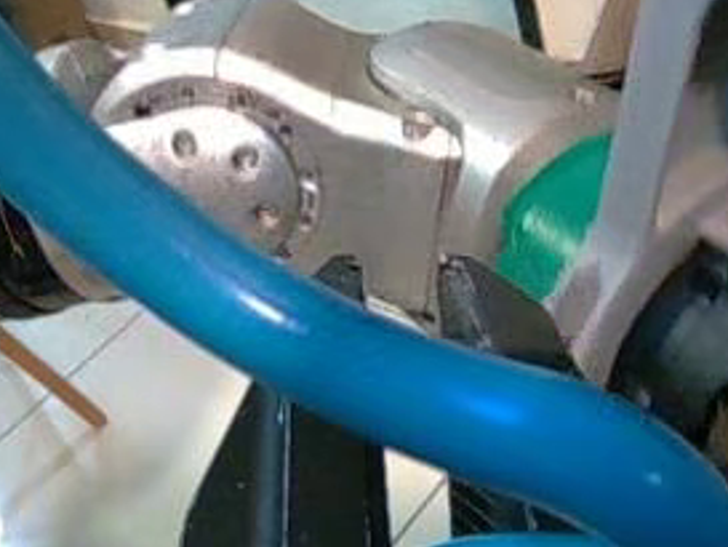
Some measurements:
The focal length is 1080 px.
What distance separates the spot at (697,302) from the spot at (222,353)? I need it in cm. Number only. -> 9.4
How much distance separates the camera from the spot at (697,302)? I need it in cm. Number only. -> 14.1
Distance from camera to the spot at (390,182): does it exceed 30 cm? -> no
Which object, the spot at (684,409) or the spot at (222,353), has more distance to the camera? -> spot at (684,409)
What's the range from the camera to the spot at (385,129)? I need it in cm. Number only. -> 20.3
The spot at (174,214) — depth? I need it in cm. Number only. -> 6.0
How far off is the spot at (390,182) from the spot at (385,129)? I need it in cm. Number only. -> 1.0
